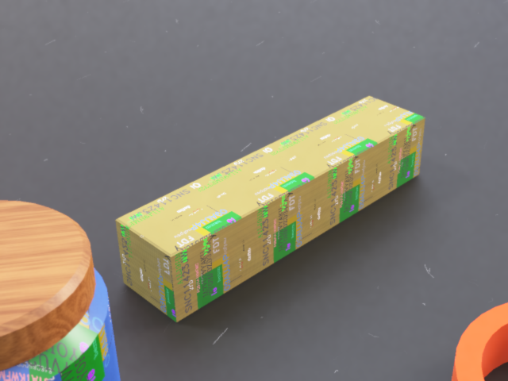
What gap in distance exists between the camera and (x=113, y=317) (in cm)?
37.2

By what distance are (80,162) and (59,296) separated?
0.292 m

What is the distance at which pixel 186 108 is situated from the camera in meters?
0.557

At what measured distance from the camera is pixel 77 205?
1.487 feet

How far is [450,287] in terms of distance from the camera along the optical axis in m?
0.386

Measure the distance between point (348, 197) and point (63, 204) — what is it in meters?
0.161

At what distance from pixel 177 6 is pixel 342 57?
7.41 inches

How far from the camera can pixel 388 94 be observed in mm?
571

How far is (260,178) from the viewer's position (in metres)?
0.400

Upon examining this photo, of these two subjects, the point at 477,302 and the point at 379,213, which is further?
the point at 379,213

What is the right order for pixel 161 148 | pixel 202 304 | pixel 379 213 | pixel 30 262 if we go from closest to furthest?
pixel 30 262
pixel 202 304
pixel 379 213
pixel 161 148

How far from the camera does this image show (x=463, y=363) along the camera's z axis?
12.18 inches

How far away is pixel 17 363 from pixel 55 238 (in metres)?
0.040

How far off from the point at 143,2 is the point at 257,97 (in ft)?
0.766

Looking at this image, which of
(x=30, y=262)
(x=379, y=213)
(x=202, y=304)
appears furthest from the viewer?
(x=379, y=213)

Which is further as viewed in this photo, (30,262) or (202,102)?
(202,102)

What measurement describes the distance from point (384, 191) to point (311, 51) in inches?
8.58

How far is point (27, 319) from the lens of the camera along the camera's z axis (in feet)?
0.673

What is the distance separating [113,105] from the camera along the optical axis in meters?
0.563

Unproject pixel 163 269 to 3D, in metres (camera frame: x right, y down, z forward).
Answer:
(-0.041, 0.035, 0.356)

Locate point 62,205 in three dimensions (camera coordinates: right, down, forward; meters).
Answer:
(-0.109, 0.009, 0.453)

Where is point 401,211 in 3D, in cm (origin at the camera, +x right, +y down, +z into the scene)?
(8.2, 1.2, 44.3)

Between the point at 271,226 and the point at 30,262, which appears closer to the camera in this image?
the point at 30,262
